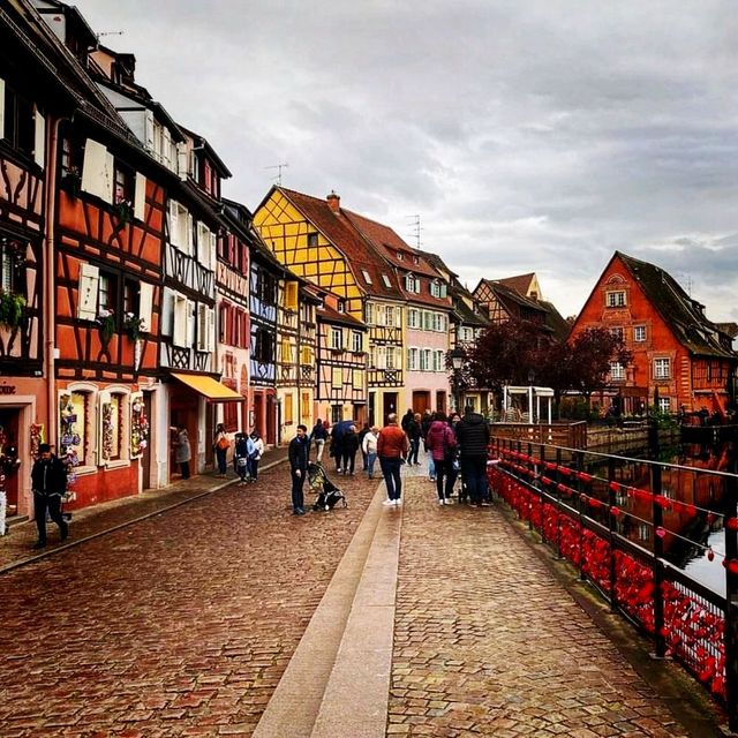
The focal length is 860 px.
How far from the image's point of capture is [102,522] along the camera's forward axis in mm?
14797

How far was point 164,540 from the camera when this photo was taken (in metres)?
12.6

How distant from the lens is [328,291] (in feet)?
176

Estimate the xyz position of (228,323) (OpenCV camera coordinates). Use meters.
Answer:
(-4.93, -1.60, 30.36)

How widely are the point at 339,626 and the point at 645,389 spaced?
62246 millimetres

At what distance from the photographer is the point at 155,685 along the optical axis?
19.0 ft

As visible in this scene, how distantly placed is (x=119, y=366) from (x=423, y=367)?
42521 mm

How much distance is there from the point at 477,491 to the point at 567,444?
57.1 ft

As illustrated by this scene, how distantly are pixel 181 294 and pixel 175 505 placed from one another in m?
7.45

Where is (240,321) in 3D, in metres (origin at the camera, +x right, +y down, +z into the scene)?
(-4.82, -1.79, 32.31)

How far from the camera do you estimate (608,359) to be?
50.2 m

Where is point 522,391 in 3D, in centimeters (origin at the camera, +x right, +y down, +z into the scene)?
(643, 94, 3603)

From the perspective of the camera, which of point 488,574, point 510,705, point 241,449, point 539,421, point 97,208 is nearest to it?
point 510,705

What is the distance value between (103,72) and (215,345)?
864cm

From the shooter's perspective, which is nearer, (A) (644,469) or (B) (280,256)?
(A) (644,469)

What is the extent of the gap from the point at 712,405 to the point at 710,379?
2.06m

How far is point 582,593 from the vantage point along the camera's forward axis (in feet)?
26.4

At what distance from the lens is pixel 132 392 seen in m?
19.4

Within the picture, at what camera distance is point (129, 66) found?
24.1m

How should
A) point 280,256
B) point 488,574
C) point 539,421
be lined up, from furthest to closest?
point 280,256 > point 539,421 > point 488,574

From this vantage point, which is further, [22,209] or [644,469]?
[22,209]

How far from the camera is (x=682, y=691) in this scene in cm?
518

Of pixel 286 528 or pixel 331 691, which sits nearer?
pixel 331 691
